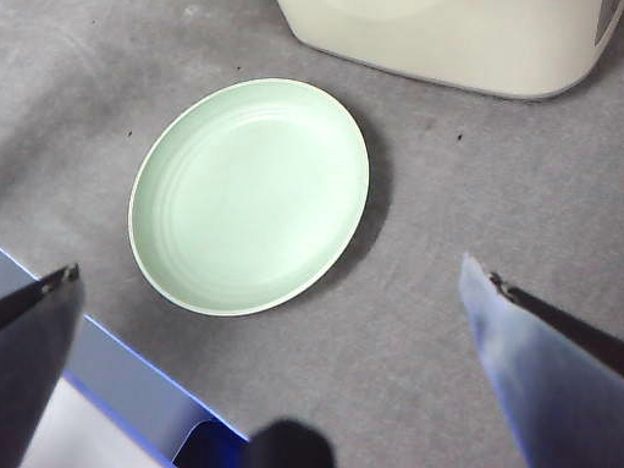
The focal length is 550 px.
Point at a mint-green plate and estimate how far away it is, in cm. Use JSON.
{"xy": [248, 198], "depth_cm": 43.9}
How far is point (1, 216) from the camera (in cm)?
53.1
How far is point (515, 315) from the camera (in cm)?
11.0
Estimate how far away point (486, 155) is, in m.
0.391
